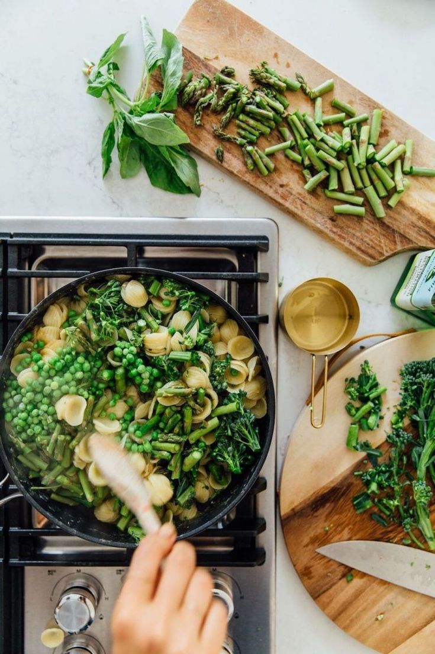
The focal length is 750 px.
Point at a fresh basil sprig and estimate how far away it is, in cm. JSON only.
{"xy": [145, 115], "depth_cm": 77.8}
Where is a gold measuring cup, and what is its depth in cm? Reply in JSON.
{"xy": [320, 324], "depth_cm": 80.4}
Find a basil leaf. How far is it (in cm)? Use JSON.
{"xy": [170, 66], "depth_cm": 78.5}
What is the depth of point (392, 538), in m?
0.829
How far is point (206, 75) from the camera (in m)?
0.821
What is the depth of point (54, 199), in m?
0.845
